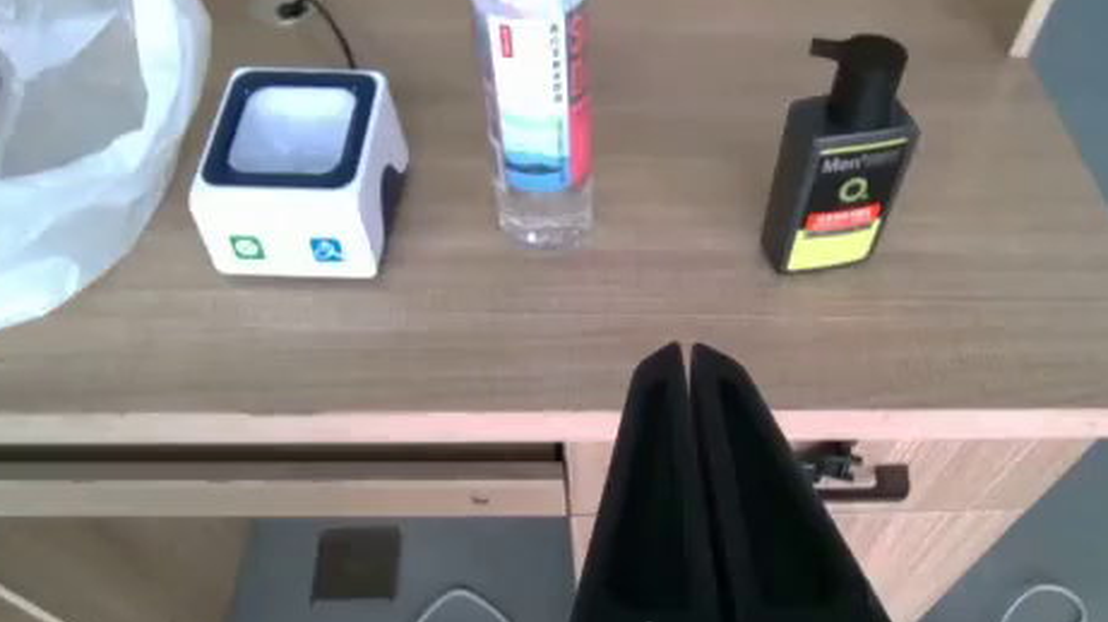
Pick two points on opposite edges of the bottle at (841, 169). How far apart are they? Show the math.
Physical size ≈ 13.5 cm
Endpoints: (817, 267), (874, 37)
Size in the image = √((874 - 817)² + (267 - 37)²) = 237 px
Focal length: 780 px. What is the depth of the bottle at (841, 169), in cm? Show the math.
Depth = focal length × physical size / size in the image = 780 × 13.5 / 237 = 44.4 cm
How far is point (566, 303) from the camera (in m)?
0.473
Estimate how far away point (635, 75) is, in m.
0.600
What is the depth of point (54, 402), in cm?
41.7
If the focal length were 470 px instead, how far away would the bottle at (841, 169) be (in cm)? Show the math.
Depth = focal length × physical size / size in the image = 470 × 13.5 / 237 = 26.8 cm
